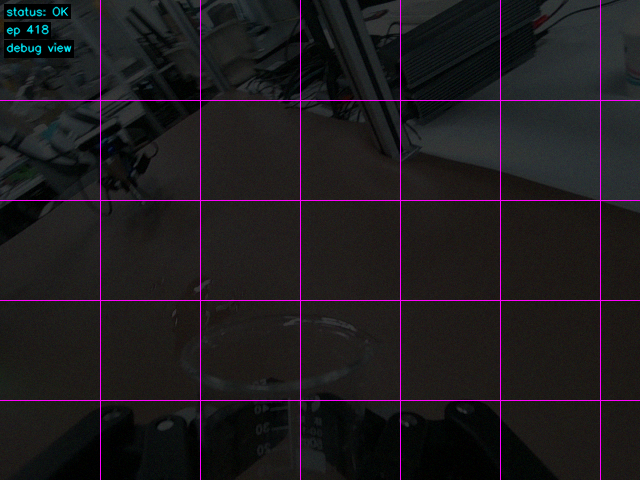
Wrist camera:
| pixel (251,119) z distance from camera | 1.140m. |
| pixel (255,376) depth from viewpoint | 0.146m. |
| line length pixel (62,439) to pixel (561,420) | 0.309m. |
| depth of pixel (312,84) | 1.126m. |
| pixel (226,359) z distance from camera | 0.138m. |
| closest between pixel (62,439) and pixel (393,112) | Pixel (62,439). |
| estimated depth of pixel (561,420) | 0.275m. |
